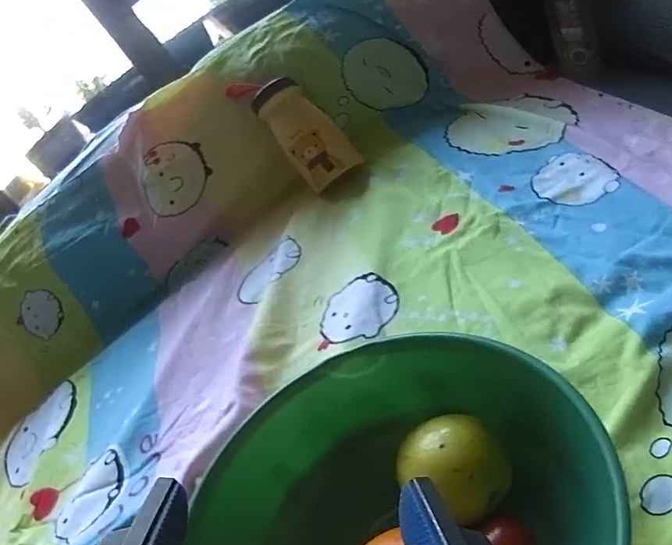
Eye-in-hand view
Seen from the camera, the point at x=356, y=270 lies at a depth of 408 mm.
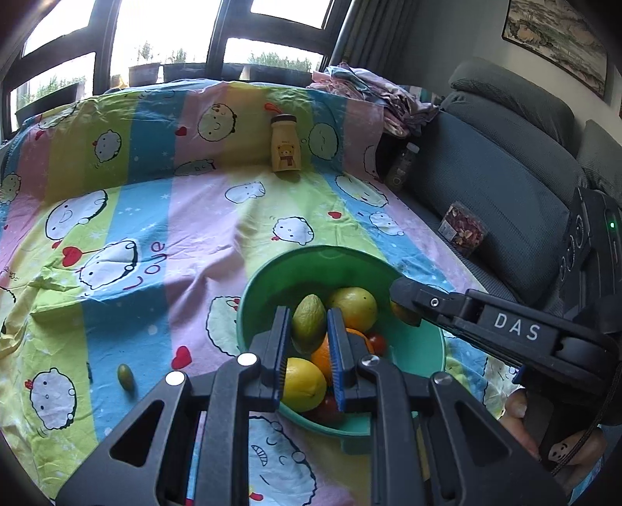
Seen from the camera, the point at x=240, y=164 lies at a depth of 514 mm.
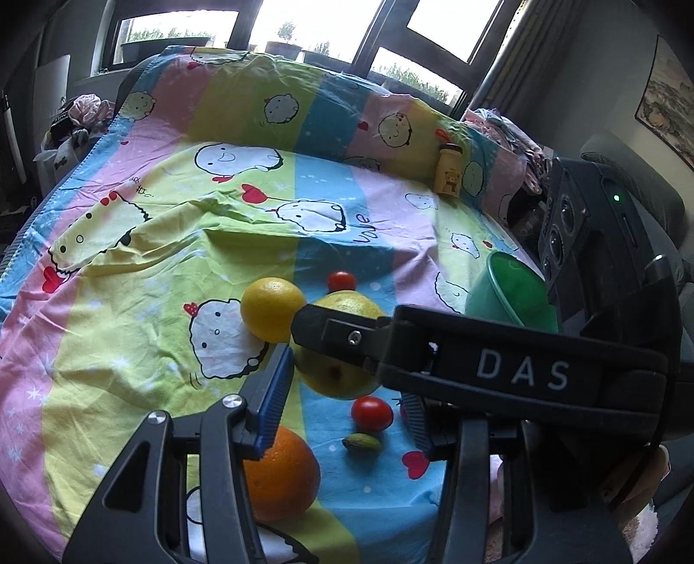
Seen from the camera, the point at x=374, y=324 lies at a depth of 93 mm.
